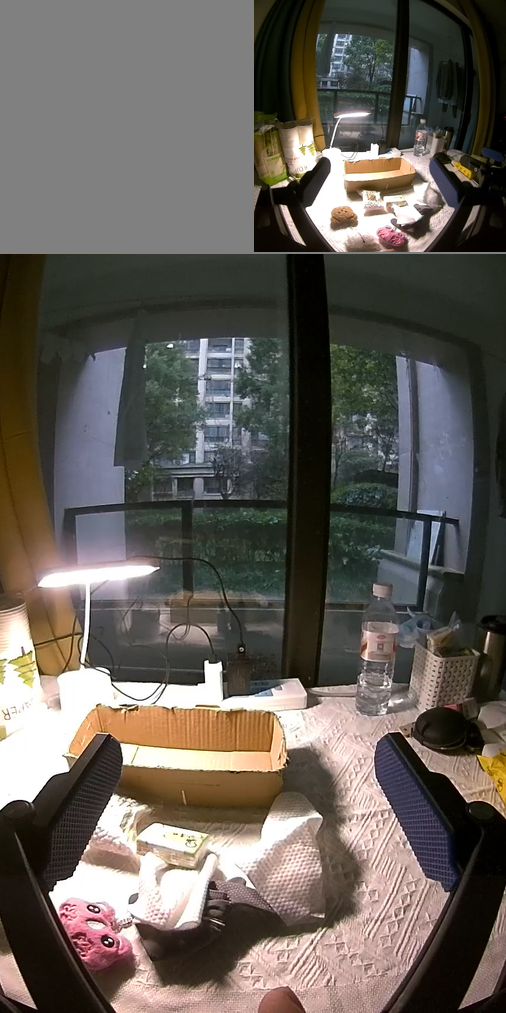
Comparing how far the tissue pack at (396, 200) and the brown plush at (343, 215) are from the camera, the nearer is the brown plush.
Seen from the camera, point (297, 156) lies further off than point (361, 212) by about 6 cm.
distance from the tissue pack at (396, 200) to point (328, 39) is roughly 84 cm
As the crow flies, point (297, 156) to the brown plush at (343, 215) is 26 cm.
The image puts point (364, 210) at a depth of 29 cm.
